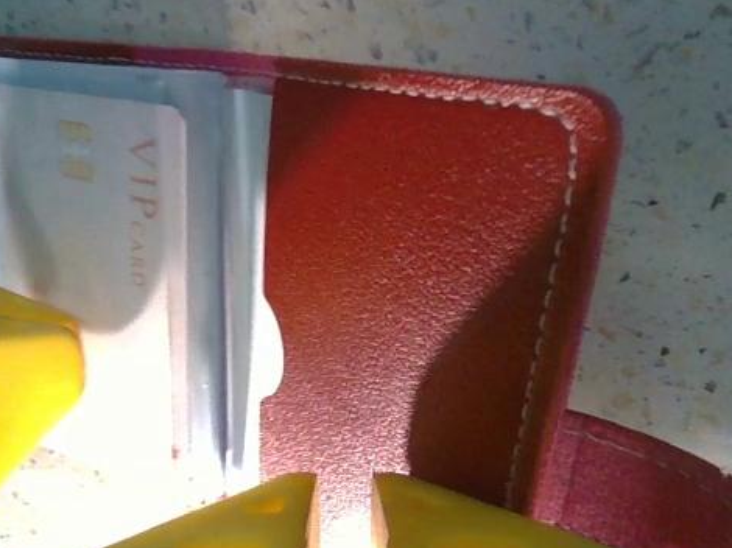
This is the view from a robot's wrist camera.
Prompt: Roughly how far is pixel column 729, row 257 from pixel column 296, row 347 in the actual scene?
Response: 0.071 m

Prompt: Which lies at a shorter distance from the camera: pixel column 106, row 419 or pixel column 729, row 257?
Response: pixel column 729, row 257

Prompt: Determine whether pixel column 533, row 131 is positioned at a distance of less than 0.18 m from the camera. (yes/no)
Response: yes

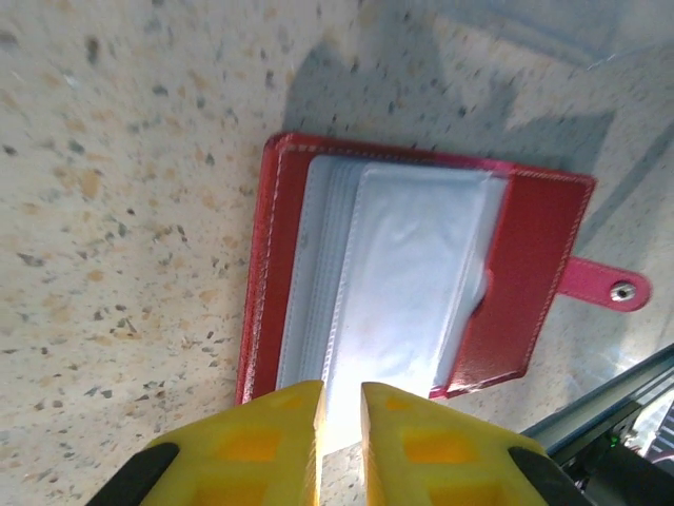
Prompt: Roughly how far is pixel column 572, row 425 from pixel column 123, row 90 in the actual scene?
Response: 0.387 m

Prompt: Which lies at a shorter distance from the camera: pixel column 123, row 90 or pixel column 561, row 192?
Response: pixel column 123, row 90

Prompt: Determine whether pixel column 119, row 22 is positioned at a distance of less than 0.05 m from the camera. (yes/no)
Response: no

